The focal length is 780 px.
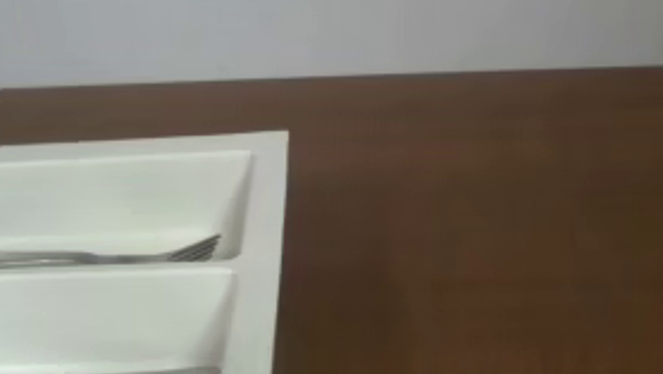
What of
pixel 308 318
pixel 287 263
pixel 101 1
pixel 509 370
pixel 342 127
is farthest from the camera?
pixel 101 1

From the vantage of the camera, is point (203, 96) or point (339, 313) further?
point (203, 96)

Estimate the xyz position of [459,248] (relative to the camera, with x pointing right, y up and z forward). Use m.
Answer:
(0.068, -0.033, 0.417)

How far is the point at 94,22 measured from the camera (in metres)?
0.599

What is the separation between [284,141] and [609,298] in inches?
7.17

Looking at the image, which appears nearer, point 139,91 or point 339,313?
point 339,313

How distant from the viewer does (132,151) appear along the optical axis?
1.405ft

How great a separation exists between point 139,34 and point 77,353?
12.80 inches

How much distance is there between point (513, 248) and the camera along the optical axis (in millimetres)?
415

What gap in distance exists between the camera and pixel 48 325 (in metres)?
0.342

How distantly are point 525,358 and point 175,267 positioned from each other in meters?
0.158

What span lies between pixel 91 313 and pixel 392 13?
348mm

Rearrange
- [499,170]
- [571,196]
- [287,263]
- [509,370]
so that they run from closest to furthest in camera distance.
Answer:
[509,370] → [287,263] → [571,196] → [499,170]

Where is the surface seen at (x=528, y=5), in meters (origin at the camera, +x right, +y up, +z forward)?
(0.147, 0.137, 0.584)

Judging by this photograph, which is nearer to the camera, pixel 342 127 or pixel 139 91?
pixel 342 127

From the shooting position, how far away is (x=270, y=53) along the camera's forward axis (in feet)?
1.997

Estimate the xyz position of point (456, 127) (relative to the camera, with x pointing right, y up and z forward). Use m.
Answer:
(0.086, 0.041, 0.537)

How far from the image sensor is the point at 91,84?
626 millimetres

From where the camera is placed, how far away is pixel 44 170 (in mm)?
422

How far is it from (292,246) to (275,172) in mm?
50

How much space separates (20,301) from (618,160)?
355mm

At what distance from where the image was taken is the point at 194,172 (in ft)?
1.395

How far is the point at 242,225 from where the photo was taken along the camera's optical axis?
1.341 feet
